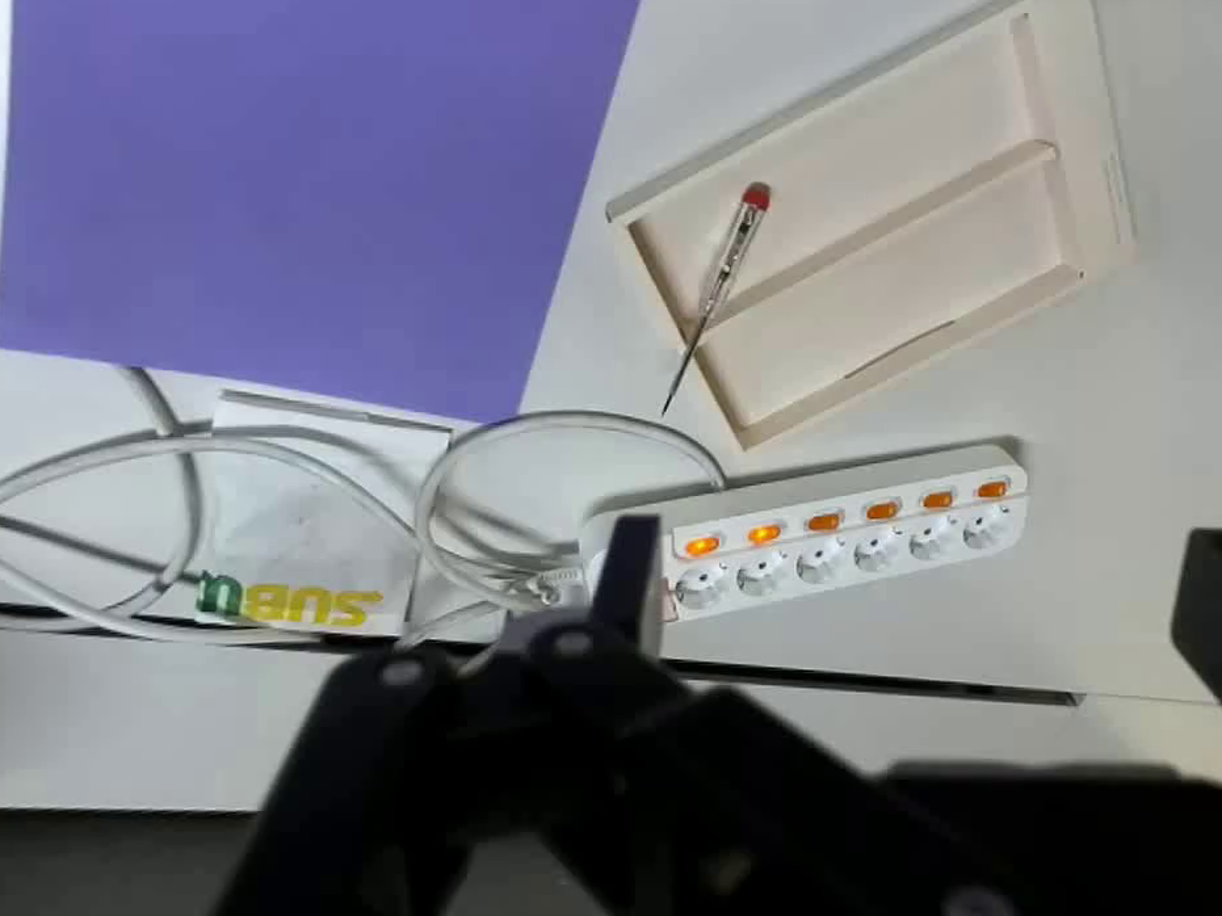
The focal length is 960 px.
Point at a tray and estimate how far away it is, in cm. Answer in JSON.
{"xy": [1099, 116], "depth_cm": 55.8}
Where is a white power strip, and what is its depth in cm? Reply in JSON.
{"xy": [847, 530], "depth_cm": 66.3}
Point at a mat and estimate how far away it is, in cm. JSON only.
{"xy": [306, 167], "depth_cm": 48.1}
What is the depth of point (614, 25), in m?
0.487
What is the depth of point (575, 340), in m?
0.571
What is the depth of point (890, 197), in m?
0.574
